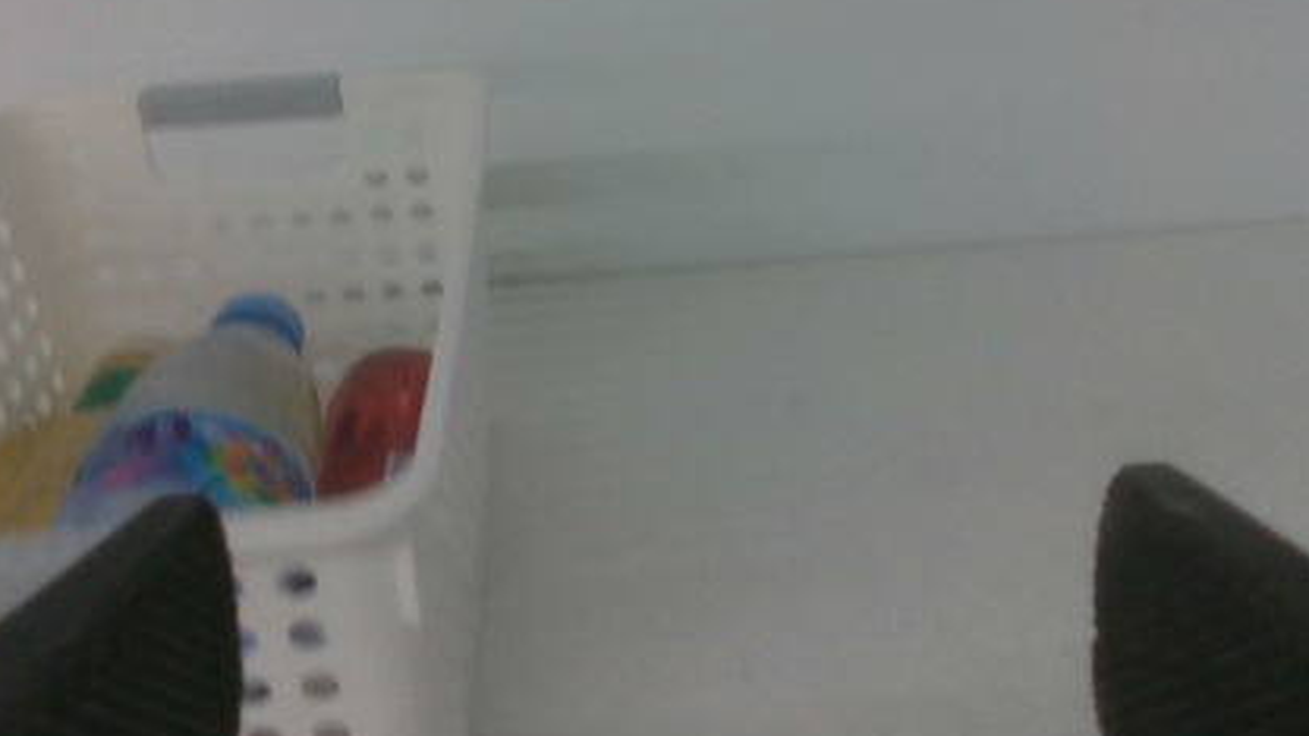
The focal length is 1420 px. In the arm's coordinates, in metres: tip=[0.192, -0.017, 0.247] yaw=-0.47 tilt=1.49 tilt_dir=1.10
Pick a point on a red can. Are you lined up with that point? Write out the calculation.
Red can: at (379, 416)
Spot straight below the gripper: below the image
Offset right in the image: about -0.094 m
Offset up in the image: about 0.307 m
Image right, in the arm's axes = (cos(yaw), sin(yaw)) = (cos(-0.47), sin(-0.47)) = (0.892, -0.453)
Image up, in the arm's axes = (-sin(yaw), cos(yaw)) = (0.453, 0.892)
Move = offset right * image right + offset up * image up = -0.094 * (0.892, -0.453) + 0.307 * (0.453, 0.892) = (0.055, 0.316) m
Target = tip + move = (0.192, -0.017) + (0.055, 0.316) = (0.247, 0.299) m
Length of the move = sqrt(0.055^2 + 0.316^2) = 0.321 m
Lined up (within 0.02 m)? 0.321 >= 0.02, so no
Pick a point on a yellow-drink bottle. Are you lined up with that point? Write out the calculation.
Yellow-drink bottle: at (39, 476)
Spot straight below the gripper: below the image
Offset right in the image: about -0.212 m
Offset up in the image: about 0.306 m
Image right, in the arm's axes = (cos(yaw), sin(yaw)) = (cos(-0.47), sin(-0.47)) = (0.892, -0.453)
Image up, in the arm's axes = (-sin(yaw), cos(yaw)) = (0.453, 0.892)
Move = offset right * image right + offset up * image up = -0.212 * (0.892, -0.453) + 0.306 * (0.453, 0.892) = (-0.050, 0.369) m
Target = tip + move = (0.192, -0.017) + (-0.050, 0.369) = (0.142, 0.352) m
Length of the move = sqrt((-0.050)^2 + 0.369^2) = 0.372 m
Lined up (within 0.02 m)? 0.372 >= 0.02, so no
